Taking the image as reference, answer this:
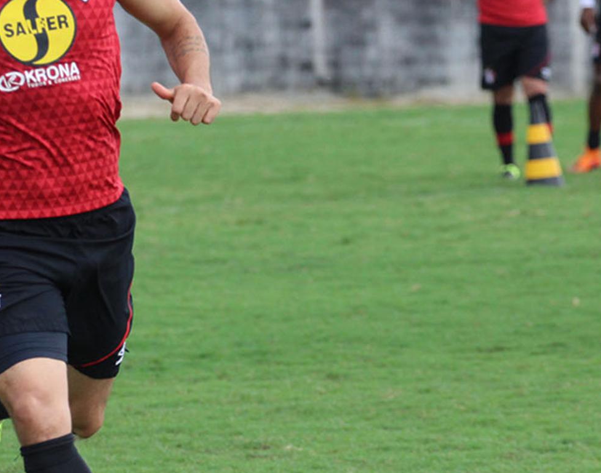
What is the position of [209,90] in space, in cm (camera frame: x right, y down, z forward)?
(-23, -37, 874)

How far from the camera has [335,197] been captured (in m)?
27.1

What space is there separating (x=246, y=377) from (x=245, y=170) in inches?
648

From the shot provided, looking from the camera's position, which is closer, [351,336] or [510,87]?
[351,336]

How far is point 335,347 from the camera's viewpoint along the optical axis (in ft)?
52.2

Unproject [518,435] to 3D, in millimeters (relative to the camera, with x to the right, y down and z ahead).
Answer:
(784, 716, 12404)

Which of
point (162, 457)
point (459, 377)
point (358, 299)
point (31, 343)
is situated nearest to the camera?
point (31, 343)

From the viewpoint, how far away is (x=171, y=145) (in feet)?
119

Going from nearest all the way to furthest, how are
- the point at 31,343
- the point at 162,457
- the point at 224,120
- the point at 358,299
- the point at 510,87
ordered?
1. the point at 31,343
2. the point at 162,457
3. the point at 358,299
4. the point at 510,87
5. the point at 224,120

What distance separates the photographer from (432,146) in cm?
3472

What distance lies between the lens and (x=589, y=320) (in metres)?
17.1

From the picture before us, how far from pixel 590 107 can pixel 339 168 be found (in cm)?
384

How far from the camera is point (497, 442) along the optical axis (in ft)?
40.0

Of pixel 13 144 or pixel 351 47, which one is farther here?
pixel 351 47

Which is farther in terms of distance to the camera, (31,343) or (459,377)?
(459,377)

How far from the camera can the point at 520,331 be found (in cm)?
1654

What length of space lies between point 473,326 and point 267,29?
29373 millimetres

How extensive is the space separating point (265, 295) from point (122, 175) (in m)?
11.4

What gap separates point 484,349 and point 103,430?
11.0ft

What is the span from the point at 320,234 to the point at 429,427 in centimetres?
1047

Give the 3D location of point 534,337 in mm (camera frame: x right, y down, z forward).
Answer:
(1100, 475, 16256)

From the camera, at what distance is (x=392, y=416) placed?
13.1 m

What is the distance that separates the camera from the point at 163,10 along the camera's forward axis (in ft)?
30.0
